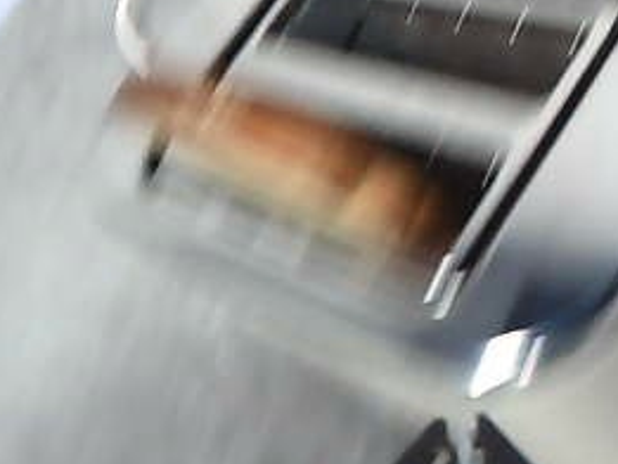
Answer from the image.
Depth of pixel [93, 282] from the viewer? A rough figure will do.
Looks like 0.68 meters.
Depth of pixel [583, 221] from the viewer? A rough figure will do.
Looks like 0.26 meters.
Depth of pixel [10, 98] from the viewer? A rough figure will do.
Looks like 0.87 meters.
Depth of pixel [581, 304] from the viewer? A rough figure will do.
Looks like 0.25 meters.
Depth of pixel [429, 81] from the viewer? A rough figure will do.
Looks like 0.33 meters.
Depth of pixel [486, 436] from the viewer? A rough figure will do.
Looks like 0.12 meters.
